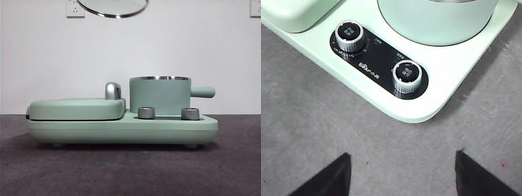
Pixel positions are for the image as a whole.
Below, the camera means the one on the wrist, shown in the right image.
What's the length of the vector from the spot at pixel (499, 22) to the spot at pixel (441, 164)?
(A) 10 centimeters (B) 20 centimeters
Answer: (B)
how far between the spot at pixel (310, 33) and the spot at pixel (521, 176)
(A) 3 centimeters (B) 15 centimeters (C) 31 centimeters (D) 7 centimeters
Answer: (C)
Work out how far the spot at pixel (521, 176) is from the camera's viewpoint.
(A) 37 centimeters (B) 17 centimeters
Answer: (A)
